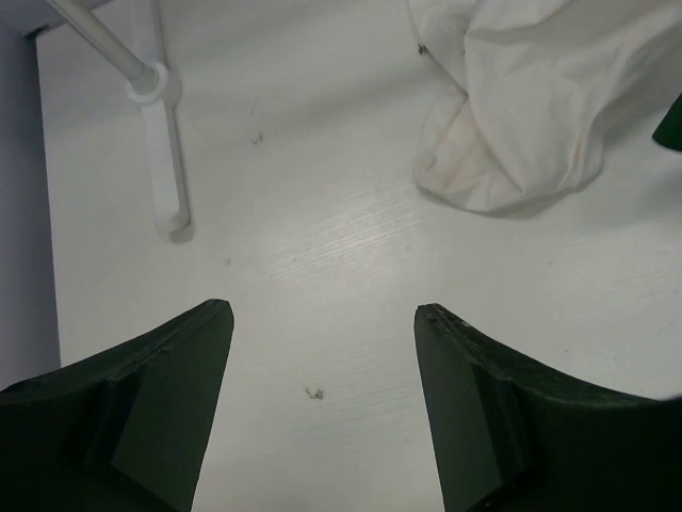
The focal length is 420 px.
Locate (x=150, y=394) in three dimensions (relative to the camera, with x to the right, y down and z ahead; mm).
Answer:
(-40, 28, 88)

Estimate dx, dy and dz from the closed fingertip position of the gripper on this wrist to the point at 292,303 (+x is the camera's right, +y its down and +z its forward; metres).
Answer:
(-0.038, 0.023, 0.259)

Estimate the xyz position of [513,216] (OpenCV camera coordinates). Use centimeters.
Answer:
(15.8, -4.1, 37.1)

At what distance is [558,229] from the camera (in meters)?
0.359

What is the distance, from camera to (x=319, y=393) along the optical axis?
1.259 feet

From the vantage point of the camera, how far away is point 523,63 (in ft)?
1.178

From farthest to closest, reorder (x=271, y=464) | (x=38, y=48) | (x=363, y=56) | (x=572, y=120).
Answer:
(x=38, y=48), (x=363, y=56), (x=271, y=464), (x=572, y=120)

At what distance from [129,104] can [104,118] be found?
3.8 centimetres

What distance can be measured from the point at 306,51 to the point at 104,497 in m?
0.479

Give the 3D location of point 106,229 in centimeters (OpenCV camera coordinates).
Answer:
(-27.1, -3.8, 48.6)

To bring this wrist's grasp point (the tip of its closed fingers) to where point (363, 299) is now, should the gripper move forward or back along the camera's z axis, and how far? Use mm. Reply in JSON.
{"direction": "forward", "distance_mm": 241}

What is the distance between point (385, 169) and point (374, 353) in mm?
178

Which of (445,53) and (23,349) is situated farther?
(23,349)

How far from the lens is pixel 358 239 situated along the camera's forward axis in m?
0.404

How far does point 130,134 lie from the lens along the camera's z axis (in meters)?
0.505

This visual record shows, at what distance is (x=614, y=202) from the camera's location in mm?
352

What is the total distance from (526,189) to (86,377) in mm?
334

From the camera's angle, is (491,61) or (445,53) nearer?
(491,61)

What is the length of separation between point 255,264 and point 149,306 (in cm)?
13.0

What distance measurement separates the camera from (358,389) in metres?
0.375

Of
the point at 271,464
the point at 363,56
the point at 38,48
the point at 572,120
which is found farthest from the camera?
the point at 38,48

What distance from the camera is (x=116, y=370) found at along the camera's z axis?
0.082 m

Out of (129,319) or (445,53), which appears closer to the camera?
(445,53)

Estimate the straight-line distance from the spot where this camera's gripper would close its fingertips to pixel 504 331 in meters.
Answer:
0.256

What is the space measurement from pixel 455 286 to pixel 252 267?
201mm

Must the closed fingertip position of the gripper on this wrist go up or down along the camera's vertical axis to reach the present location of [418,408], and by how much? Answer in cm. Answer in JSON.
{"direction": "down", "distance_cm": 10.9}

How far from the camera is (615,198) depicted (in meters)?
0.352
